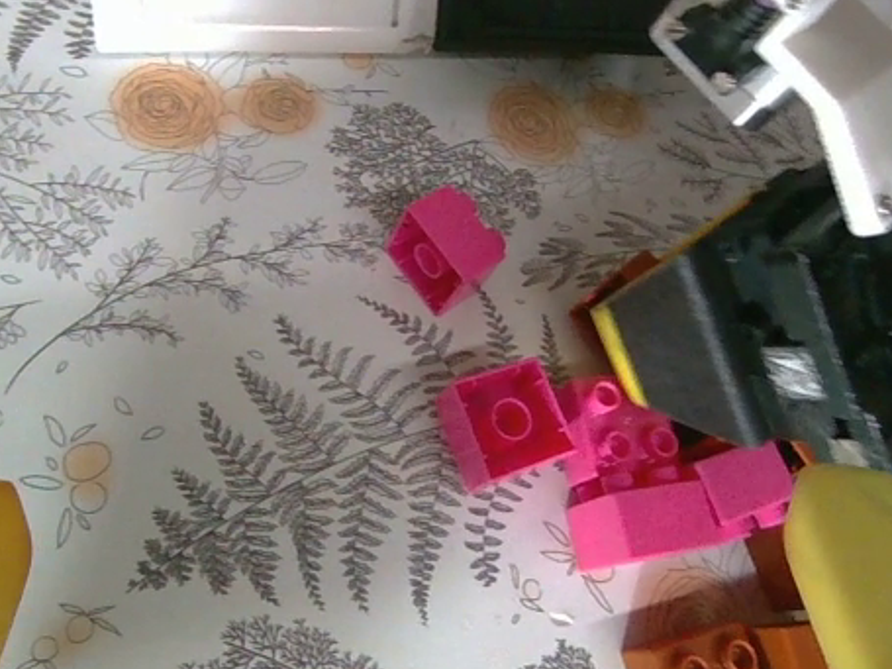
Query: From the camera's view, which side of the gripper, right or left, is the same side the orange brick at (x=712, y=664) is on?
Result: Right
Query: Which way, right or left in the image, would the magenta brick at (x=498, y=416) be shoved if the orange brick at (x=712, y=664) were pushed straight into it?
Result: Left
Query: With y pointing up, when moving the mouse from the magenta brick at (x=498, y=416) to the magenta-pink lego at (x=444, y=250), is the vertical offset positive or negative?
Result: Positive
